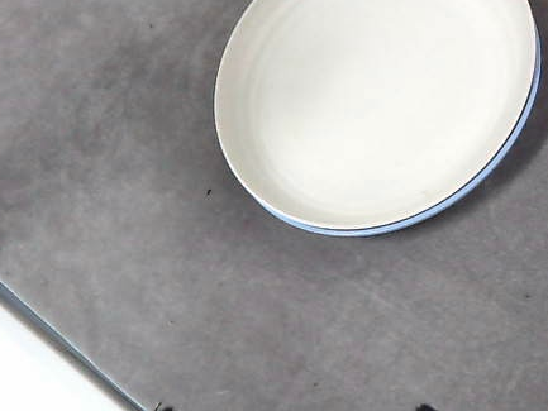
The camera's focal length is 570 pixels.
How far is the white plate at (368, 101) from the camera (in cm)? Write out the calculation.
Physical size ≈ 20.0 cm
Edges: (215, 110), (528, 110)
Apparent size = 528 - 215 = 313 px
Distance = focal length * physical size / apparent size = 570 * 20.0 / 313 = 36.4 cm
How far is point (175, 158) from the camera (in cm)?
44.3
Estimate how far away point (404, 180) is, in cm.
35.2
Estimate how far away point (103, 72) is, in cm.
50.3
